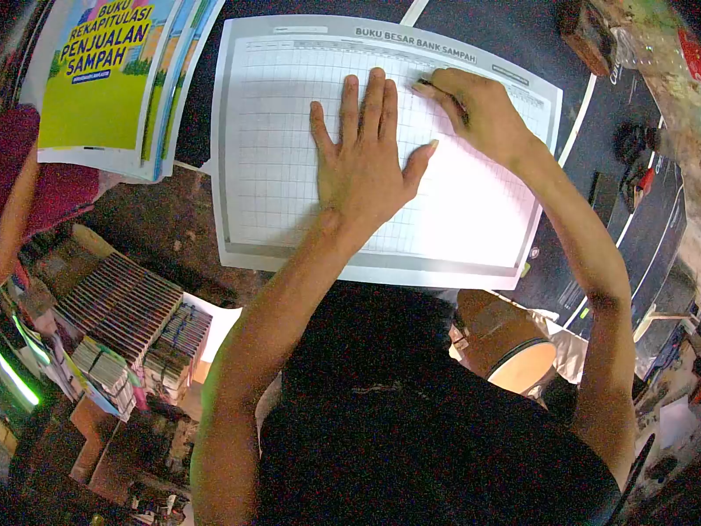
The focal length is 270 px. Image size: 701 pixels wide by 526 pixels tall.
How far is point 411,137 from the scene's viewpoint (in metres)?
0.271

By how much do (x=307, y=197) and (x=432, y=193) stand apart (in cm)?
14.7

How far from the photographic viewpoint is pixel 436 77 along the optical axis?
0.667 feet

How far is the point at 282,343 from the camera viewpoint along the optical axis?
25.2 centimetres

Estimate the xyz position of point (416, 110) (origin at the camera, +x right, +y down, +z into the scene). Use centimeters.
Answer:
(7.3, -16.8, 25.6)

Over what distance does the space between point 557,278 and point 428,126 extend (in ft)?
1.152

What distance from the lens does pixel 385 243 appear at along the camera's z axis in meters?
0.327

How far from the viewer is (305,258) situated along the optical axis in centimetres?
26.4

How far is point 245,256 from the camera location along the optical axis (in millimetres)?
332

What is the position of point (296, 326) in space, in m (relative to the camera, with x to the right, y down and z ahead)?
(-0.055, 0.064, 0.262)

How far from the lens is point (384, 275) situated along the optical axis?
0.357m

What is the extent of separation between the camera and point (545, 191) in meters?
0.221

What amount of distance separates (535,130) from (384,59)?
21.6 cm

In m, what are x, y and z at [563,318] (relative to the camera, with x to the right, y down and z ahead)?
(0.450, 0.118, 0.427)

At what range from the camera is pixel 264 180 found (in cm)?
28.4
